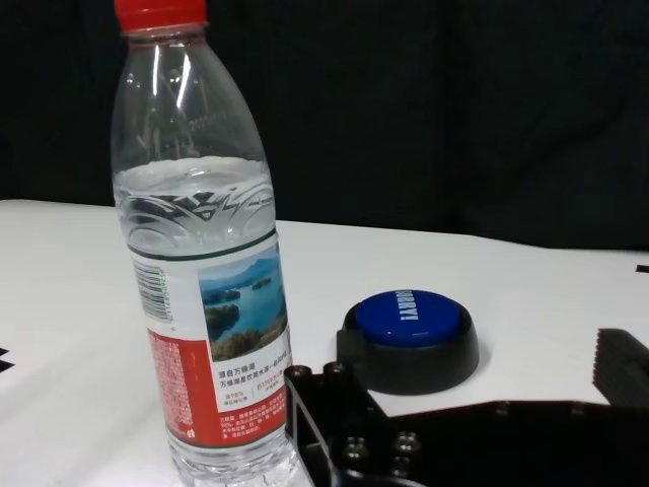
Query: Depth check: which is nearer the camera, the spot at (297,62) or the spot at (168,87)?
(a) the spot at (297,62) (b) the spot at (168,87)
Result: b
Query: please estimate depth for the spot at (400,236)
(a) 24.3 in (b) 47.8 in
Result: a
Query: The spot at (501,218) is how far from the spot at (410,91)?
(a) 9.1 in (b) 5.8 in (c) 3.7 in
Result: b
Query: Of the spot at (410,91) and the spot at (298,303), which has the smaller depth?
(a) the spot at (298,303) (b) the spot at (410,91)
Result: a
